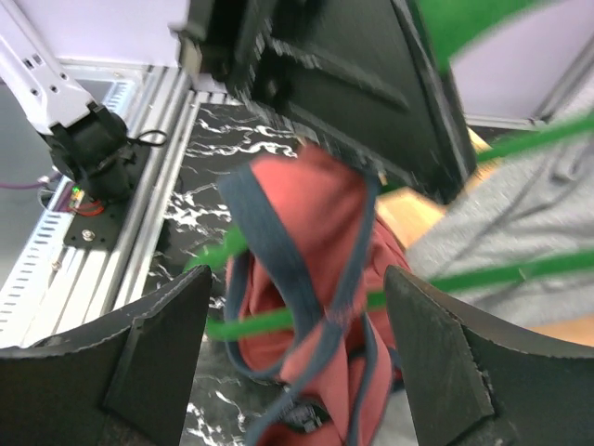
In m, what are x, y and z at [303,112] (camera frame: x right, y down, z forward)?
(0.001, -0.040, 0.126)

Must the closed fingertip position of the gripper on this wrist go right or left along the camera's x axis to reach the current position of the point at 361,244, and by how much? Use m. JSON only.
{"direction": "right", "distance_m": 0.027}

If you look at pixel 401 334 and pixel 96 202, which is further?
pixel 96 202

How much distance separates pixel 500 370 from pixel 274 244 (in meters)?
0.10

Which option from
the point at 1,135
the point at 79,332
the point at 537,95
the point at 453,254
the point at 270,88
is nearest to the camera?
the point at 79,332

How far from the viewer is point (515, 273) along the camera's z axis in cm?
15.6

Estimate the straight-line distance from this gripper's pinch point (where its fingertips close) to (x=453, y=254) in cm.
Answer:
34.1

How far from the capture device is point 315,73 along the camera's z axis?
119mm

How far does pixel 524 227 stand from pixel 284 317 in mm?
341

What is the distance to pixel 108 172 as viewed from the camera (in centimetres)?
47.8

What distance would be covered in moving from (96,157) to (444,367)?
0.46 meters

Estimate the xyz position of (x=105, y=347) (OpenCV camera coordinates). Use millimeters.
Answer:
(-38, 24, 71)

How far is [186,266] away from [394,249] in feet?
0.90

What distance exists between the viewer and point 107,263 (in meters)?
0.48

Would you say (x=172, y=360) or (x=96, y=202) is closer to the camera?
(x=172, y=360)

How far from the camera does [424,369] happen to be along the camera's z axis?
10.4 cm

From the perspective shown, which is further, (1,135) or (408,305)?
(1,135)

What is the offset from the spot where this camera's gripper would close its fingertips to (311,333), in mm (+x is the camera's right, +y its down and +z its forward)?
(7, 31, 24)

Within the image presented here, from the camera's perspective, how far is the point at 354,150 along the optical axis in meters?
0.12

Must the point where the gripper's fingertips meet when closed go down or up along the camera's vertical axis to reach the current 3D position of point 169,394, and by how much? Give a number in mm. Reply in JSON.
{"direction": "down", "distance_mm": 28}

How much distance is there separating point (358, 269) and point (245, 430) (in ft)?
1.05

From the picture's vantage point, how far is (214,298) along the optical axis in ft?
1.53

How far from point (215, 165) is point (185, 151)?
6.1 cm

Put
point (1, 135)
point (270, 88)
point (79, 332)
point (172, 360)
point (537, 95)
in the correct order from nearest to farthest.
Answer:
point (79, 332), point (172, 360), point (270, 88), point (1, 135), point (537, 95)

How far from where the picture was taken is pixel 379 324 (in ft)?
1.25

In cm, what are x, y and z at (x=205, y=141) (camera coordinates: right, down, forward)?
(-16.1, -14.4, 61.5)

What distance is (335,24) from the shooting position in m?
0.11
